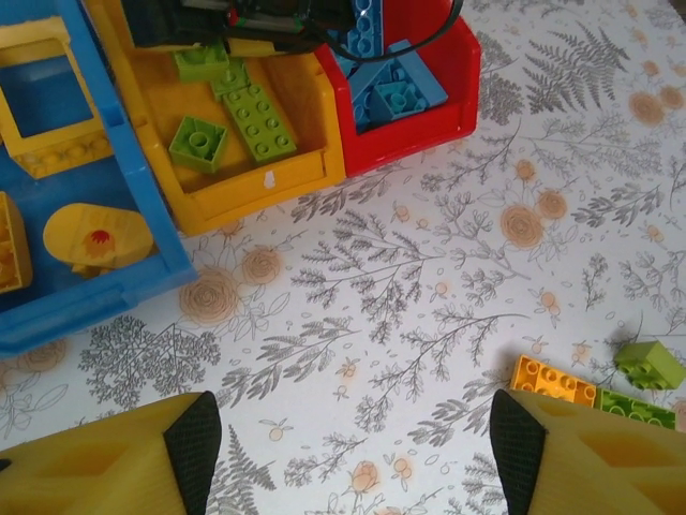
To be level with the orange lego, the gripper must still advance one hundred sixty-one millimetres.
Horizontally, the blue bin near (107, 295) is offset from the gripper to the left.
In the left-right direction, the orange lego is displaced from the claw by one hundred forty-six millimetres right.
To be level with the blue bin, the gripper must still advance one hundred twenty-eight millimetres.
